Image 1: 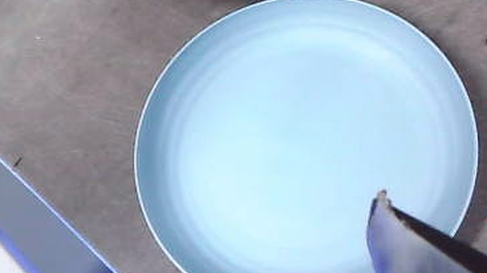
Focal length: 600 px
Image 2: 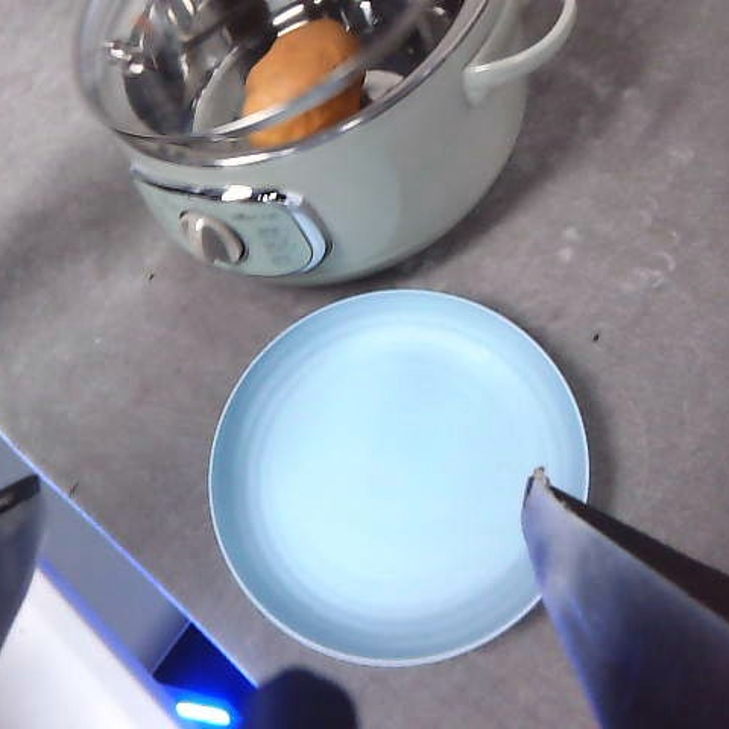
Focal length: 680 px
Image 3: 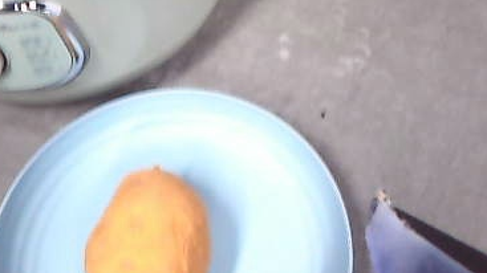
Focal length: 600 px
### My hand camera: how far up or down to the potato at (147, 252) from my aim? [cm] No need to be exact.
10 down

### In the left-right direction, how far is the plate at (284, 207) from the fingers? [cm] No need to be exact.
7 right

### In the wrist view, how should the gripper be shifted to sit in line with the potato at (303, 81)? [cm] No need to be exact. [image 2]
1 right, then 8 up

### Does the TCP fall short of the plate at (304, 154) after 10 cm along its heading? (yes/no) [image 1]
Yes.

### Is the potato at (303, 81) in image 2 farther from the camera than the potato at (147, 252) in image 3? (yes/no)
Yes.

